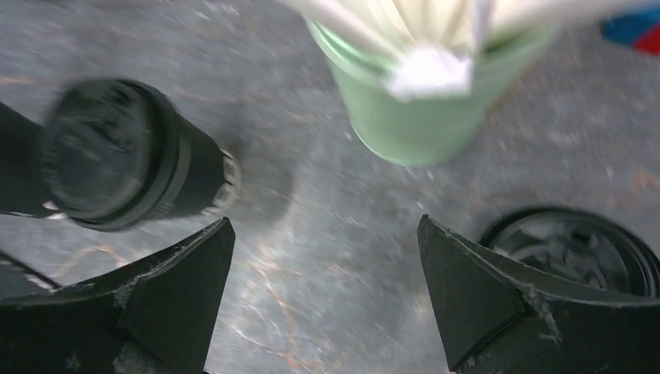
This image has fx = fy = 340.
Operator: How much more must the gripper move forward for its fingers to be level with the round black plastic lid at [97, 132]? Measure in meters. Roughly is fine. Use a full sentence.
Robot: Measured along the approach axis, the fingertips are short of the round black plastic lid at [97, 132] by 0.06 meters.
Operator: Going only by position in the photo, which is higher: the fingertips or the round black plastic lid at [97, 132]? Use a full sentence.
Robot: In the photo, the round black plastic lid at [97, 132] appears higher than the fingertips.
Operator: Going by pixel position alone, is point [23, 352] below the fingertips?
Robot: Yes.
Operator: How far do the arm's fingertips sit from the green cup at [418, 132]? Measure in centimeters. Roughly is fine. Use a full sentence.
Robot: The Euclidean distance from the gripper fingertips to the green cup at [418, 132] is 8 centimeters.
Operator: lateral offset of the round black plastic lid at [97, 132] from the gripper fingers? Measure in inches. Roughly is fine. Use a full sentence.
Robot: Taken left-right from the claw, the round black plastic lid at [97, 132] is located 5 inches to the left.
